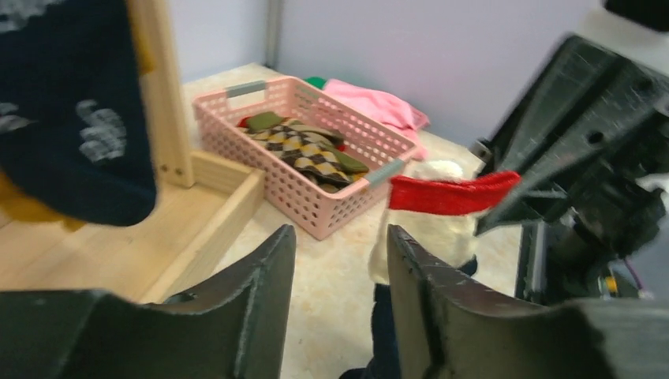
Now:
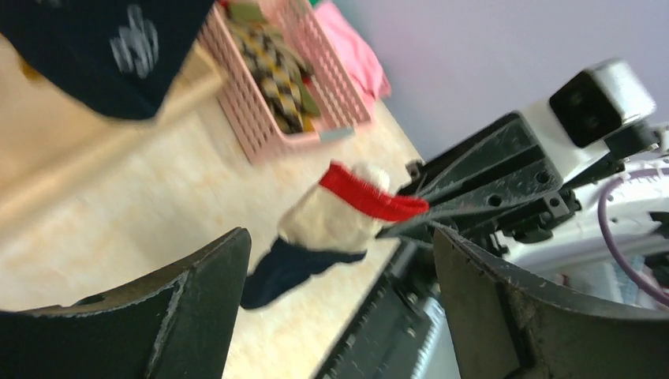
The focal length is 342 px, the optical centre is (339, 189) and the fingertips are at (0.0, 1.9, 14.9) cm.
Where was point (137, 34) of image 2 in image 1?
[103, 127]
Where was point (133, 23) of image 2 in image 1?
[94, 119]
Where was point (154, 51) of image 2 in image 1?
[124, 134]
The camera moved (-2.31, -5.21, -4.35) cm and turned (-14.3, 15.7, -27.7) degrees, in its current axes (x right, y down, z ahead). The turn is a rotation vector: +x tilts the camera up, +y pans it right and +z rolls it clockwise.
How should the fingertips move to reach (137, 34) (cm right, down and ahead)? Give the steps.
Same point in image 1: (103, 127)
Lens distortion: small
With the camera's turn undone = (103, 127) rotated by (14.3, -15.7, 27.7) degrees = (-9, -183)
Shift in y = -183 − 34 = -217 px
Pixels from centre = -183 − 189 = -372 px
Depth = (focal length × move down − pixels from centre × move ahead) / shift = (342 × (-5.21) − (-372) × (-4.35)) / (-217) = (-1781.82 − 1618.2) / (-217) = -3400.02 / (-217) = 15.7 cm
Right of the camera ≈ -9.4 cm
Down from the camera ≈ -7.2 cm
Offset = (right, down, depth) − fingertips = (-9.4, -7.2, 15.7) − (0.0, 1.9, 14.9) = (-9.4, -9.1, 0.8) cm
Between the fingers? no
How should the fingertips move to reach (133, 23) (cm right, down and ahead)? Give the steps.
Same point in image 1: (94, 119)
Lens distortion: small
With the camera's turn undone = (94, 119) rotated by (14.3, -15.7, 27.7) degrees = (-21, -206)
Shift in y = -206 − 23 = -229 px
Pixels from centre = -206 − 189 = -395 px
Depth = (focal length × move down − pixels from centre × move ahead) / shift = (342 × (-5.21) − (-395) × (-4.35)) / (-229) = (-1781.82 − 1718.25) / (-229) = -3500.07 / (-229) = 15.3 cm
Right of the camera ≈ -9.4 cm
Down from the camera ≈ -7.5 cm
Offset = (right, down, depth) − fingertips = (-9.4, -7.5, 15.3) − (0.0, 1.9, 14.9) = (-9.4, -9.4, 0.4) cm
Between the fingers? no
